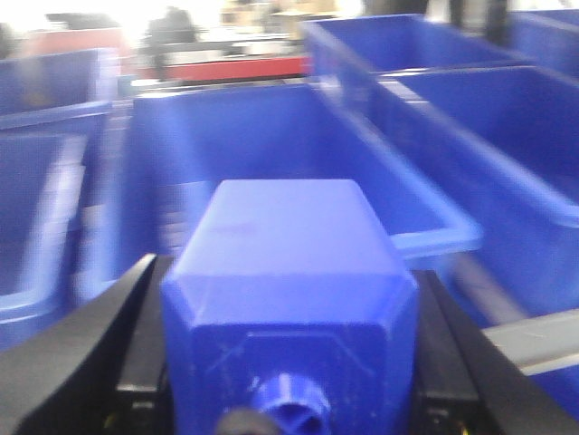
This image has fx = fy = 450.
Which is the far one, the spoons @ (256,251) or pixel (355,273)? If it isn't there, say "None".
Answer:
None
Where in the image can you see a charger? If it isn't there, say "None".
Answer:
None
Now determine: pixel (128,286) or the long blue bin @ (272,136), which is farther from the camera? If it isn't there, say "None".
Answer:
Between the long blue bin @ (272,136) and pixel (128,286), the one that lies farther from the camera is the long blue bin @ (272,136).
Say whether pixel (413,110) is located less than 300 mm from the camera that shot this.
Answer:
Nope.
